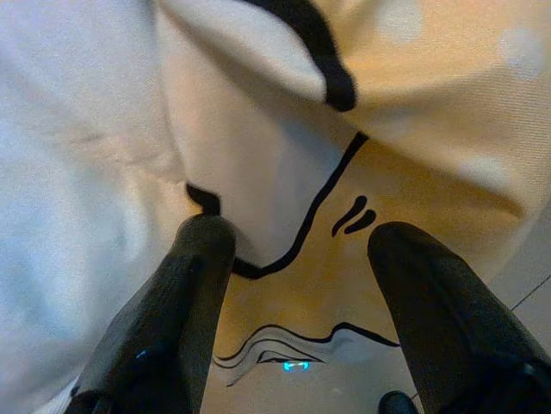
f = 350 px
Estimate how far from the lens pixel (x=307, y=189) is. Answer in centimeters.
Around 10.9 centimeters.

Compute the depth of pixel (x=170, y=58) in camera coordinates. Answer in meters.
Around 0.081 meters.

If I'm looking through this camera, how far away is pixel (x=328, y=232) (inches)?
Around 4.9 inches.

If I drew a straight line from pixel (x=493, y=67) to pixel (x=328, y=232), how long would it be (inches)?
Around 2.7 inches.

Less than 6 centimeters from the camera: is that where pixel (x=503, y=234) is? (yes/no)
No.

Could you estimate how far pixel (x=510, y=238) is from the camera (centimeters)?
Around 10.9 centimeters.

